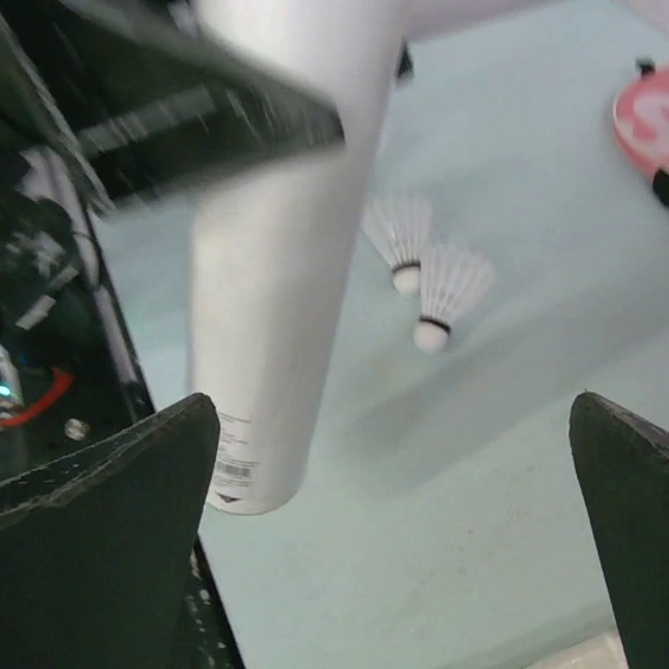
Moving a pointer leftward across the image, is the white shuttlecock at pixel [459, 272] reached after the tube at pixel [275, 226]?

No.

Would you disagree or agree that, from the camera's view, the white shuttlecock at pixel [459, 272] is not on the gripper's right?

Disagree.

